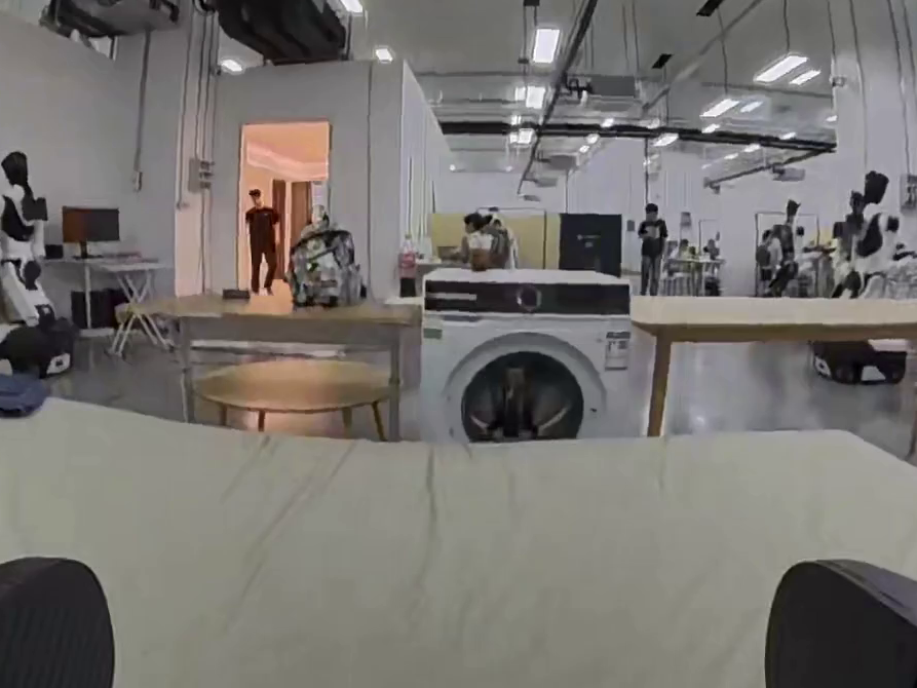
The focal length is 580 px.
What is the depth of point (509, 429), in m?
1.667
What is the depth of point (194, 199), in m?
6.361
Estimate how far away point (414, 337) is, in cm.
169.8
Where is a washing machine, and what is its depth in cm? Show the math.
Position in the image: (522, 347)
Edges: (422, 355), (628, 355)
Span in the image = 628 - 422 = 206 px
True span ≈ 57.9 cm
Distance from the camera = focal length * true span / span in the image = 580 * 57.9 / 206 = 163.0 cm
